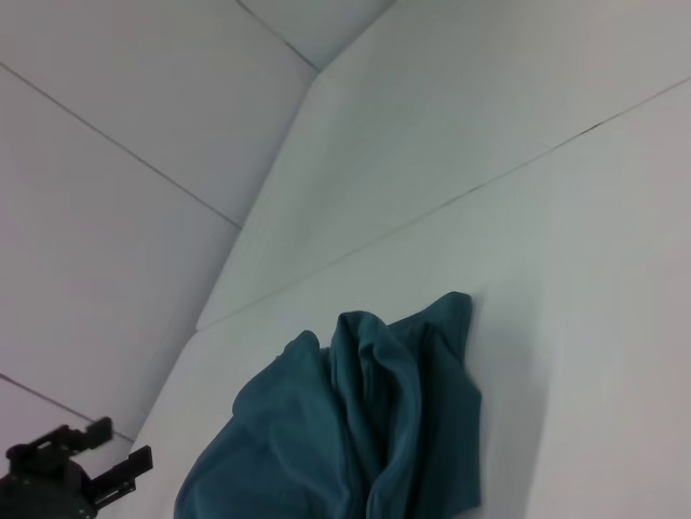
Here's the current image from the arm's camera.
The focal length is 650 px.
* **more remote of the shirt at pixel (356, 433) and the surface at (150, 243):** surface at (150, 243)
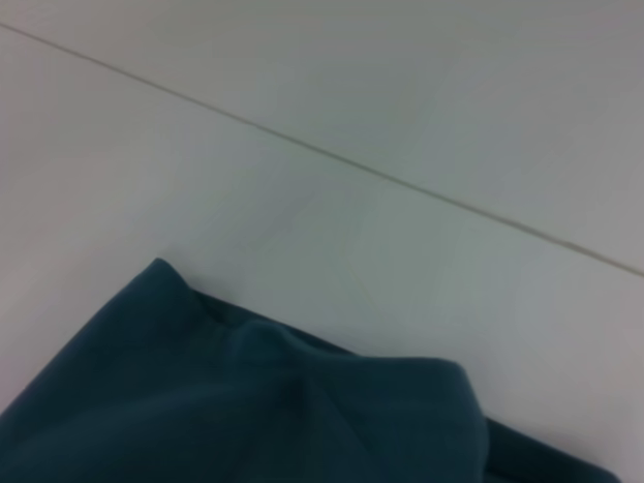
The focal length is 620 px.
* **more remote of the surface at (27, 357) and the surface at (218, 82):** surface at (218, 82)
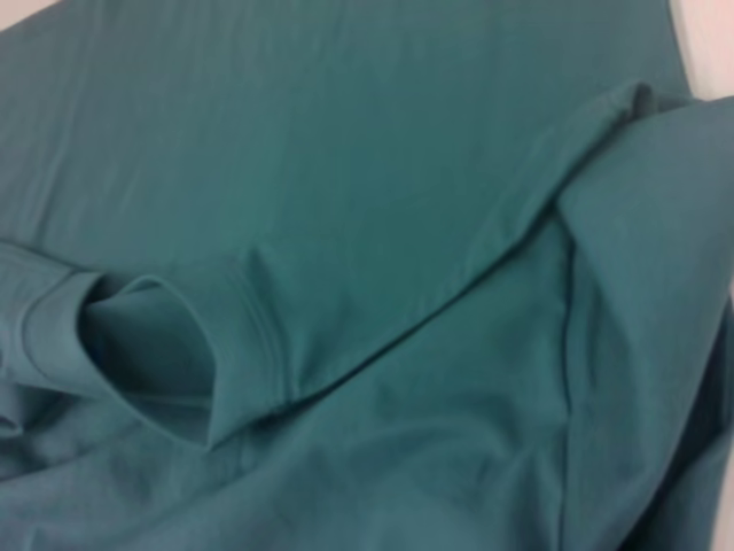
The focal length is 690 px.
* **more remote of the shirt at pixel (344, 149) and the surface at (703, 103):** shirt at pixel (344, 149)
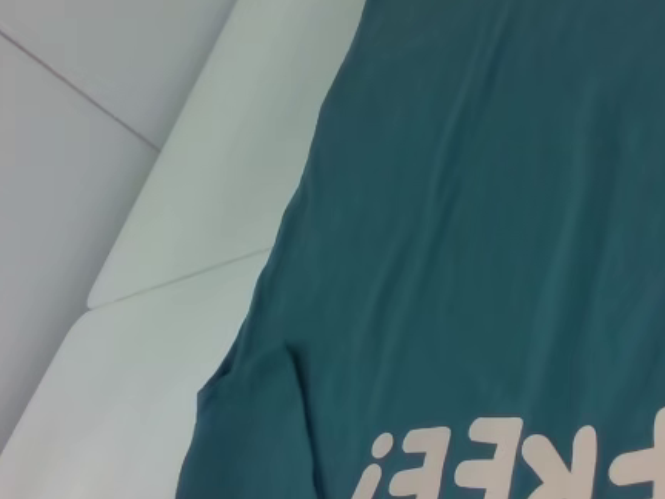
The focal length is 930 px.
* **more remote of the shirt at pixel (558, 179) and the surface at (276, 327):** surface at (276, 327)
